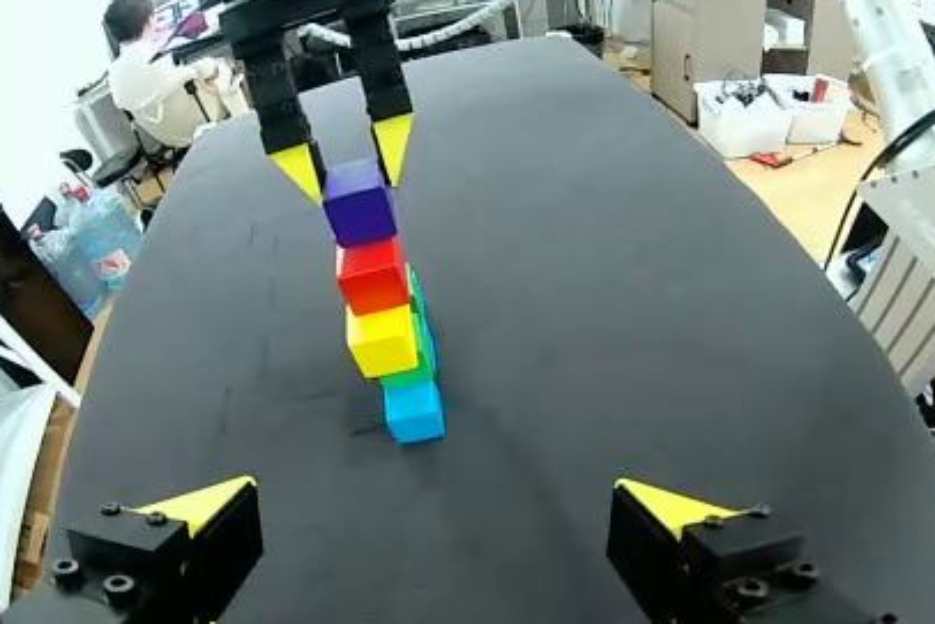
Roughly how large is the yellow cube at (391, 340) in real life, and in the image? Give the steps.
Real size ≈ 3.4 cm
Endpoints: (349, 344), (416, 339)
Size in pixels = sqrt((416 - 349)^2 + (344 - 339)^2) = 67 px
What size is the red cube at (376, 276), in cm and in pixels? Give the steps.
Real size ≈ 3.3 cm
Endpoints: (340, 283), (406, 271)
Size in pixels = sqrt((406 - 340)^2 + (283 - 271)^2) = 67 px
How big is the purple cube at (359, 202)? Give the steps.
Real size ≈ 3.4 cm
Endpoints: (325, 211), (392, 194)
Size in pixels = sqrt((392 - 325)^2 + (211 - 194)^2) = 69 px
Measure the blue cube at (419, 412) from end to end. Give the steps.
Real size ≈ 3.2 cm
Endpoints: (385, 418), (440, 409)
Size in pixels = sqrt((440 - 385)^2 + (418 - 409)^2) = 56 px
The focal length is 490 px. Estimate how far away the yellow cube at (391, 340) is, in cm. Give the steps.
Depth = focal length * real size / size in pixels = 490 * 3.4 / 67 = 24.9 cm
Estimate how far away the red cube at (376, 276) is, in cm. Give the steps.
Depth = focal length * real size / size in pixels = 490 * 3.3 / 67 = 24.1 cm
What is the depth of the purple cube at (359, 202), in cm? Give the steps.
Depth = focal length * real size / size in pixels = 490 * 3.4 / 69 = 24.1 cm
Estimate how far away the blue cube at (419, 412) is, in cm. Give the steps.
Depth = focal length * real size / size in pixels = 490 * 3.2 / 56 = 28.0 cm
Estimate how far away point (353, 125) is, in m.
0.623
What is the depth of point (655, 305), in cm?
33.0
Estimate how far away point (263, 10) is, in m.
0.179
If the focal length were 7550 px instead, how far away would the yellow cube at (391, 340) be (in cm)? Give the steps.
Depth = focal length * real size / size in pixels = 7550 * 3.4 / 67 = 383.1 cm
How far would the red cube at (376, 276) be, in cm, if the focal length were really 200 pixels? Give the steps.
Depth = focal length * real size / size in pixels = 200 * 3.3 / 67 = 9.9 cm
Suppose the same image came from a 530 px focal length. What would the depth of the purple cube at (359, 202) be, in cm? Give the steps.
Depth = focal length * real size / size in pixels = 530 * 3.4 / 69 = 26.1 cm
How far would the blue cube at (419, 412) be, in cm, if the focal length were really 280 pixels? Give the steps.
Depth = focal length * real size / size in pixels = 280 * 3.2 / 56 = 16.0 cm
